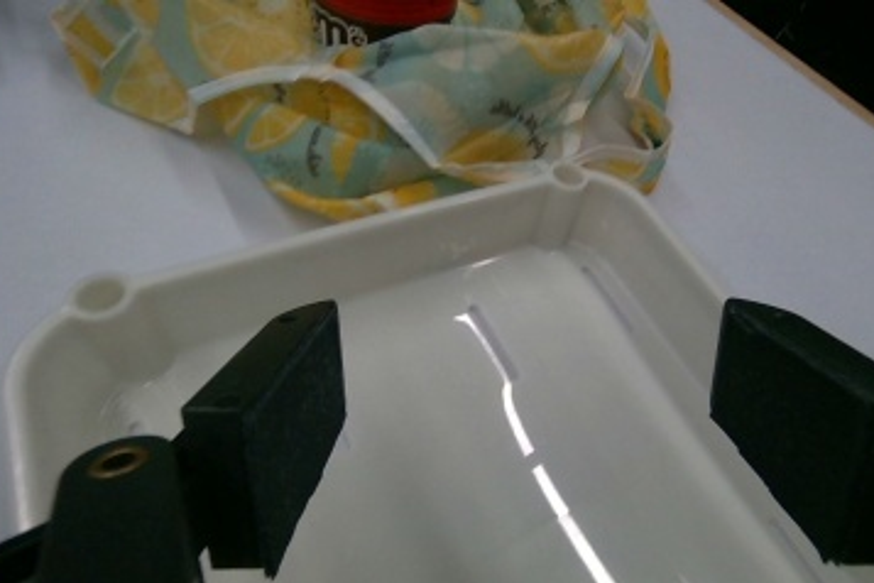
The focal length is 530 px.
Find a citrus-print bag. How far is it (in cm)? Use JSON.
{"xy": [390, 123], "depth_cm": 19.6}
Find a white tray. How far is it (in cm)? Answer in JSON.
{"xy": [534, 469], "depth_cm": 18.0}
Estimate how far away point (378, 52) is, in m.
0.203
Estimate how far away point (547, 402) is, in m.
0.195
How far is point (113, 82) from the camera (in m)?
0.244
